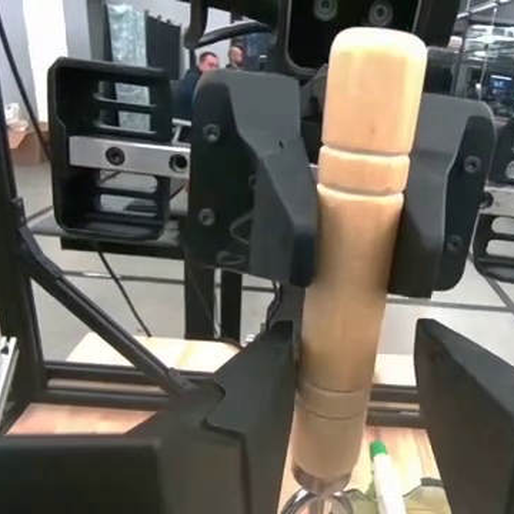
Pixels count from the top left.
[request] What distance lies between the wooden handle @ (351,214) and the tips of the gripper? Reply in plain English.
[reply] The distance separating the wooden handle @ (351,214) from the fingertips is 0.035 metres.
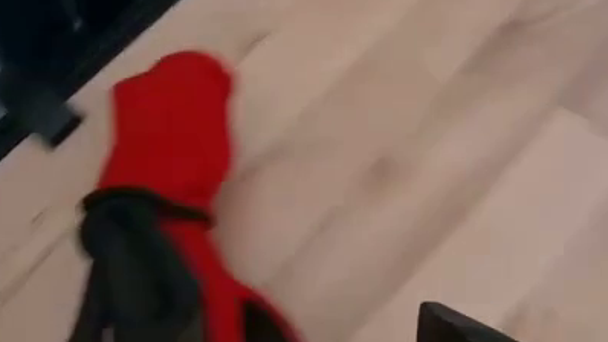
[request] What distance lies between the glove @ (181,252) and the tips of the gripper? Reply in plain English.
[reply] The distance separating the glove @ (181,252) from the fingertips is 0.082 metres.
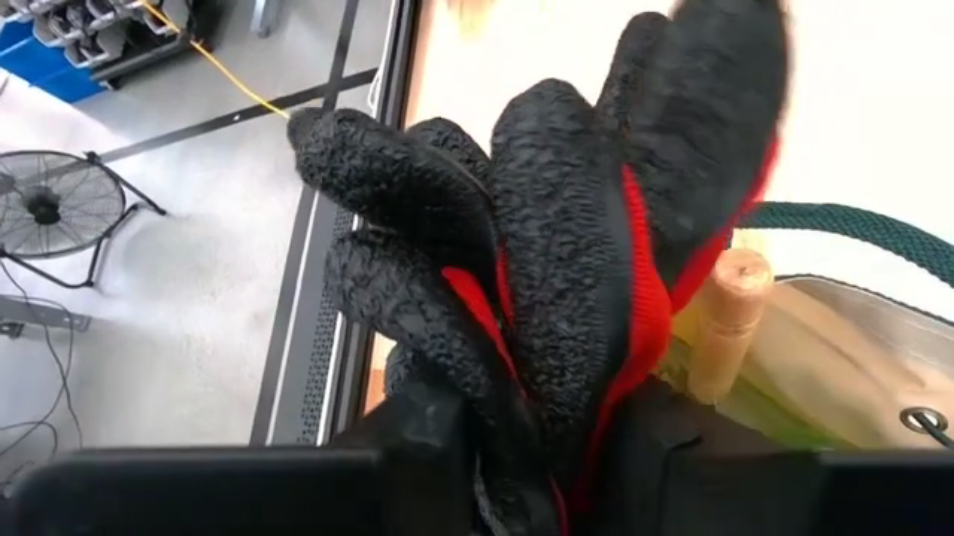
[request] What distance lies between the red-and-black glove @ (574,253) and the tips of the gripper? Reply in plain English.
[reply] The distance separating the red-and-black glove @ (574,253) from the fingertips is 0.041 metres.
